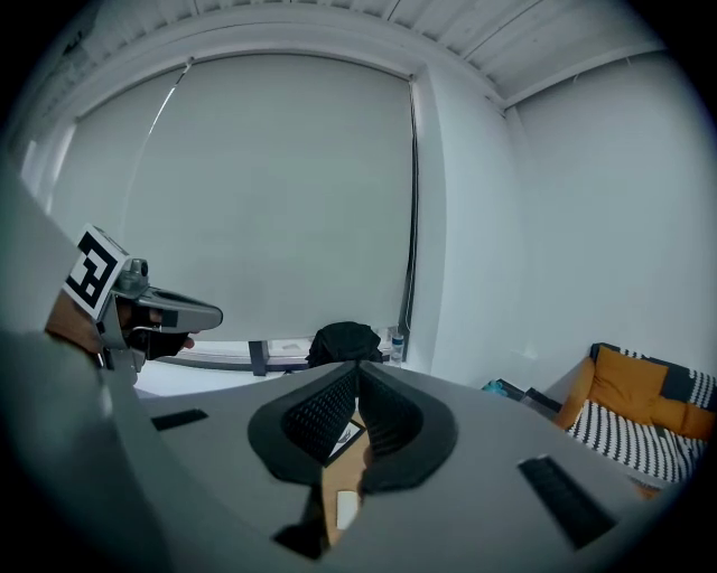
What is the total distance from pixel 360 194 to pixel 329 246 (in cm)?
32.9

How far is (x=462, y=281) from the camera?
814 mm

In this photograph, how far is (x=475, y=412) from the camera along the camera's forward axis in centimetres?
4.9

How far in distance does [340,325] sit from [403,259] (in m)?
0.533

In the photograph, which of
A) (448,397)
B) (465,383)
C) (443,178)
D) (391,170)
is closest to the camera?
(448,397)

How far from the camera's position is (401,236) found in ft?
3.151

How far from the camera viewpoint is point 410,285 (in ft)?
3.321

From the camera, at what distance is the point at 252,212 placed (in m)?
0.681

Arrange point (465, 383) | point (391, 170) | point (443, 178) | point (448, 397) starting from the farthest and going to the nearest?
point (465, 383) → point (391, 170) → point (443, 178) → point (448, 397)

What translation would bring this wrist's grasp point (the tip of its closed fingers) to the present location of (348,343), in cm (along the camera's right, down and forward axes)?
(-4.3, 22.8, 68.6)

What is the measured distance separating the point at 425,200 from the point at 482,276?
1.817 feet

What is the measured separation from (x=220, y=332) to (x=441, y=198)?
1.317 m

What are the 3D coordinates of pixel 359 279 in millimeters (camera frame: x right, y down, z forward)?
(-2, -31, 912)

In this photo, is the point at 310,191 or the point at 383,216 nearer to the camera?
the point at 310,191

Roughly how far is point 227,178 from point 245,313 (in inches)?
26.28

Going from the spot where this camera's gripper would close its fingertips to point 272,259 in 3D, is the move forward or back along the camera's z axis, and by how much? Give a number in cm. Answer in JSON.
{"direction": "forward", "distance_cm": 64.2}

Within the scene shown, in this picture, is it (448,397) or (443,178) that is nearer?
(448,397)

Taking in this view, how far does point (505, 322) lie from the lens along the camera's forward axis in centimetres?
101.9

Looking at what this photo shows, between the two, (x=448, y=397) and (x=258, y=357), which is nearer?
(x=448, y=397)

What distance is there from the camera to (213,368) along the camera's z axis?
75.4cm

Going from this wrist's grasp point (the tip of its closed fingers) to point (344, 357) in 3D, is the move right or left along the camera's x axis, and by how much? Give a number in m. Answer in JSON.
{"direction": "left", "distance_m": 0.062}

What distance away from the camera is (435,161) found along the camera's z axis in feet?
2.533

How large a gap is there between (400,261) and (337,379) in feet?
3.132

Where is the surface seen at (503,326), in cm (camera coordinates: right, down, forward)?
(106.4, 30.6, 101.5)

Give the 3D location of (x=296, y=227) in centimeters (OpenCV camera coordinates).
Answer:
(-30.2, -27.4, 76.2)

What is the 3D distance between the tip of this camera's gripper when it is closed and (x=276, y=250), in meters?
0.780

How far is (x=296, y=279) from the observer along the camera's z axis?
80.0 cm
